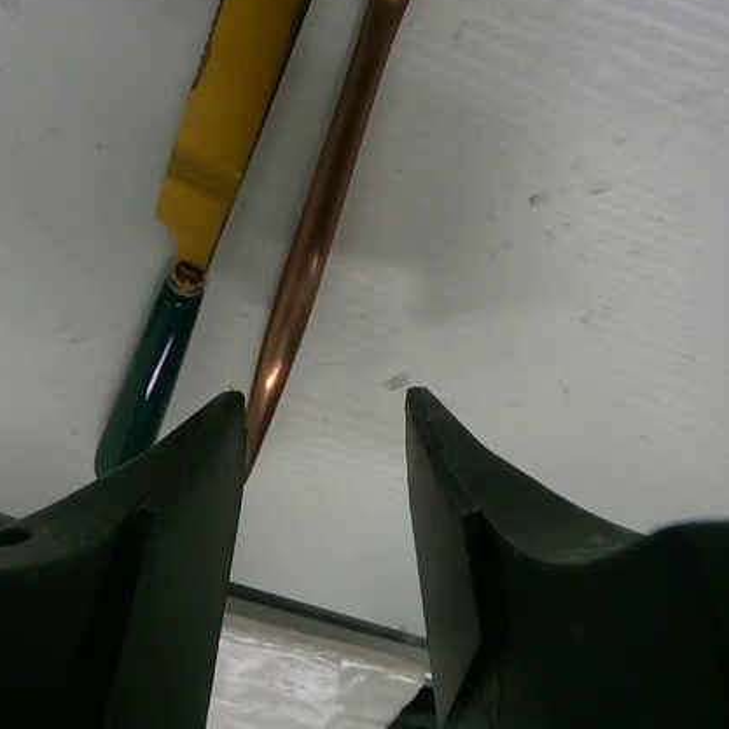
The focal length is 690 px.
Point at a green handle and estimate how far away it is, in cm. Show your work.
Location: (142, 401)
Opposite edges: (130, 364), (176, 381)
Apparent span = √((176 − 130)² + (381 − 364)²) = 49 px
Real span ≈ 1.2 cm
Distance = focal length × real span ÷ apparent span = 690 × 1.2 ÷ 49 = 16.9 cm
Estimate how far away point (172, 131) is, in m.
0.141
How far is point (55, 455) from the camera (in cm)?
21.3
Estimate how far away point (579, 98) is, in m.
0.127
